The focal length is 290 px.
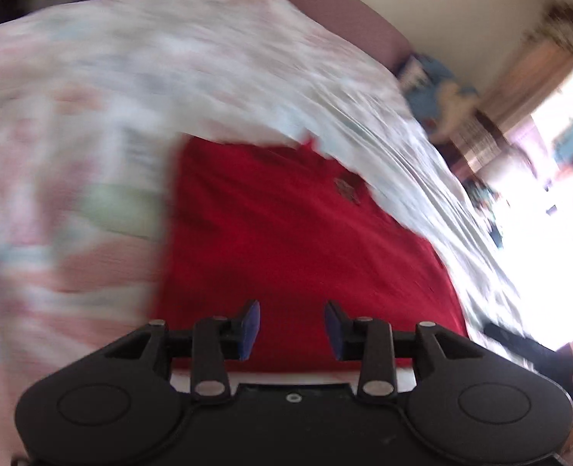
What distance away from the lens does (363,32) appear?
1596 mm

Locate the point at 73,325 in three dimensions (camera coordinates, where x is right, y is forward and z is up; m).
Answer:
(-0.125, 0.126, -0.054)

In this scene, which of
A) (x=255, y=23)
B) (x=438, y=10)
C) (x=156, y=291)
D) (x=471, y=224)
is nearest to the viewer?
(x=156, y=291)

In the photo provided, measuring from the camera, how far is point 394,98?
61.66 inches

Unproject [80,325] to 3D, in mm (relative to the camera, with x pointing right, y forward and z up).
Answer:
(-122, 129, -54)

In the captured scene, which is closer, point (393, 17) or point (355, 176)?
point (355, 176)

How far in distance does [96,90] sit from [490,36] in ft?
9.482

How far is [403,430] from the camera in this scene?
45mm

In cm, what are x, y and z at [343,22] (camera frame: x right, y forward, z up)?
(38.1, 152.8, 144.6)

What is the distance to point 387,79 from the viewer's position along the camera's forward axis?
61.93 inches

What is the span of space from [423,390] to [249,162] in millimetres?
317

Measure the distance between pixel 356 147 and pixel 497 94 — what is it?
5.838 feet

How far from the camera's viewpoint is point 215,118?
394 mm

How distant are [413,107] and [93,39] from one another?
195.4 centimetres

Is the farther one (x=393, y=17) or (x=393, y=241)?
(x=393, y=17)

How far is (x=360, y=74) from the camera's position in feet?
4.737

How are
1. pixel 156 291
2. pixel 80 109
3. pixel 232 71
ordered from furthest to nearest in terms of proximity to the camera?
pixel 232 71
pixel 80 109
pixel 156 291

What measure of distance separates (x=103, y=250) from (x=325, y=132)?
1.755 ft

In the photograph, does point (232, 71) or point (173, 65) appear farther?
point (232, 71)

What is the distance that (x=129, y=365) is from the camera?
0.204ft

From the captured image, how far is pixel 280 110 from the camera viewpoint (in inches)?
21.44

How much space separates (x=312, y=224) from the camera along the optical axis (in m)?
0.323

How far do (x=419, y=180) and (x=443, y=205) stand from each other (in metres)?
0.123
